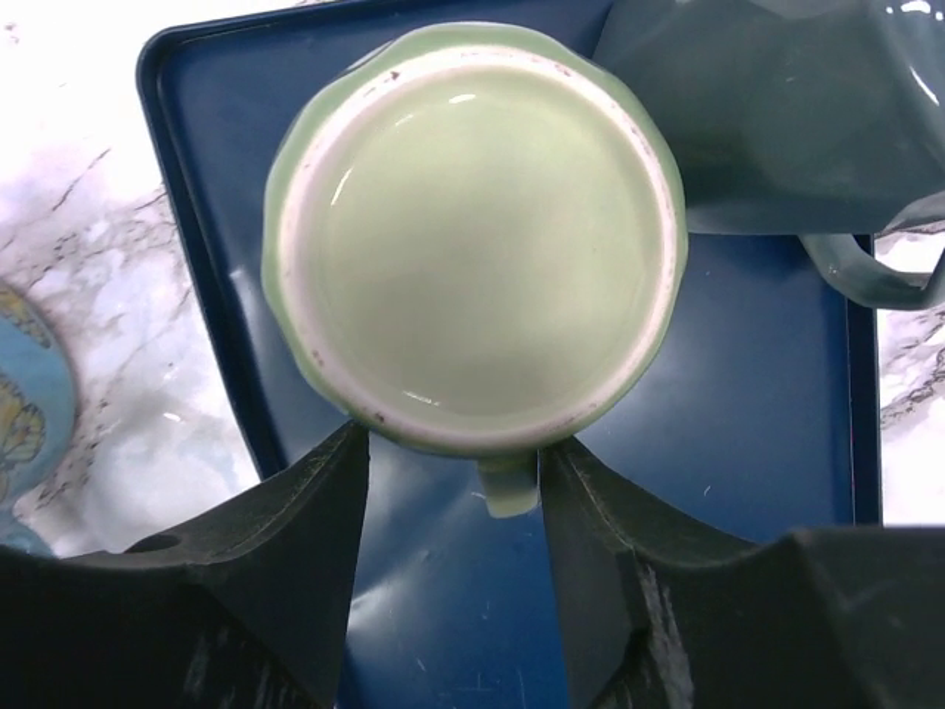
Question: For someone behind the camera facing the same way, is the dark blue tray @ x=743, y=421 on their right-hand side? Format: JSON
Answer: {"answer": "yes"}

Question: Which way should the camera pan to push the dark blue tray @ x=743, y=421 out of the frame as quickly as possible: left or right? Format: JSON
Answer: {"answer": "left"}

